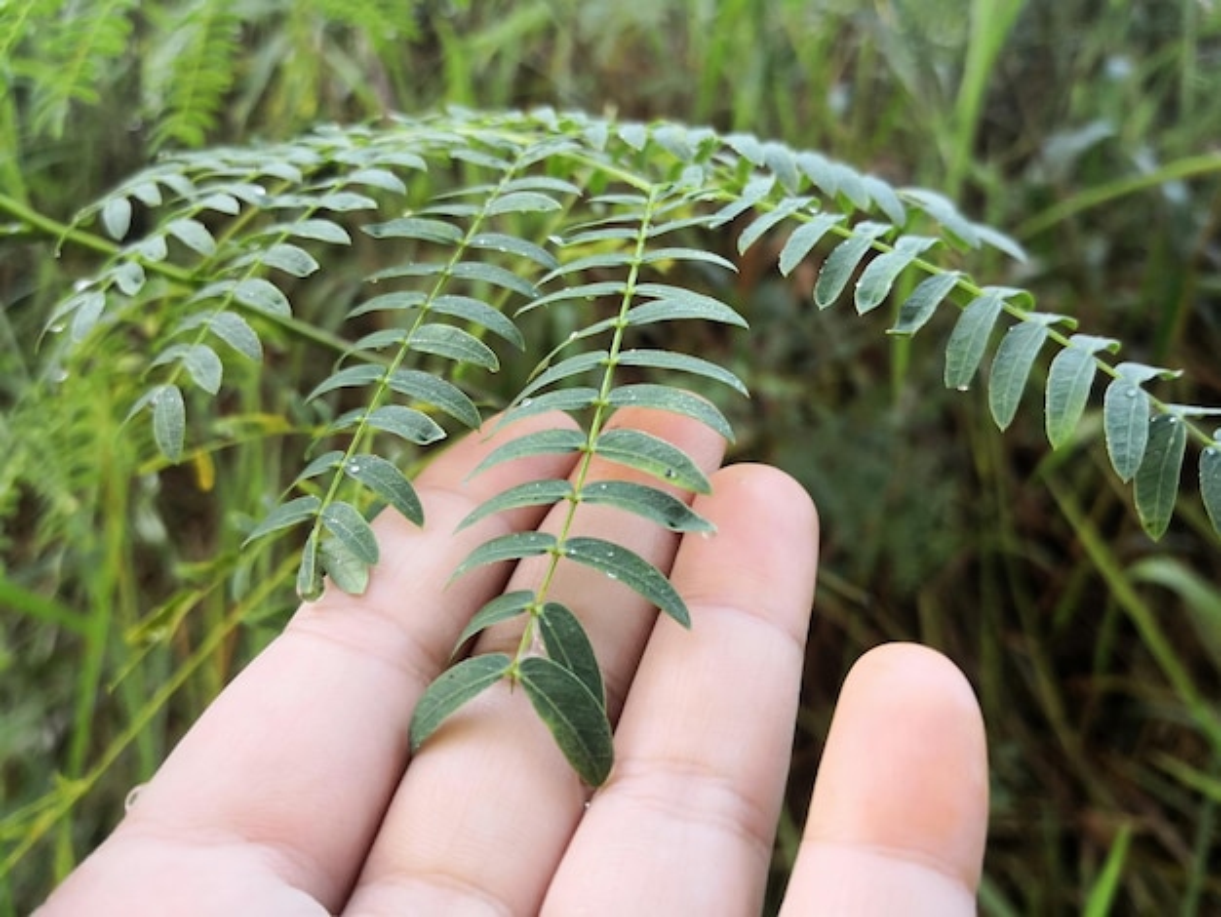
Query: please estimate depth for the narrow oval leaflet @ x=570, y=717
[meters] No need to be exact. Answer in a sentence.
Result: The depth of the narrow oval leaflet @ x=570, y=717 is 0.22 m.
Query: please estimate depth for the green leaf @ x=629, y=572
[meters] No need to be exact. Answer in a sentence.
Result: The depth of the green leaf @ x=629, y=572 is 0.23 m.
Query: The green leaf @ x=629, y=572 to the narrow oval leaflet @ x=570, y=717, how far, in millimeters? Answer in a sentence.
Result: The Euclidean distance from the green leaf @ x=629, y=572 to the narrow oval leaflet @ x=570, y=717 measures 20 mm.
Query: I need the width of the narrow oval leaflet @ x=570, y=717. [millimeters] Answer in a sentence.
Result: Edge to edge, the narrow oval leaflet @ x=570, y=717 spans 7 mm.
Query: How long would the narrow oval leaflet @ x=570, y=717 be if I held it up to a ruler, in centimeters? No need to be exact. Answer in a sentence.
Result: The maximum extent of the narrow oval leaflet @ x=570, y=717 is roughly 2 cm.
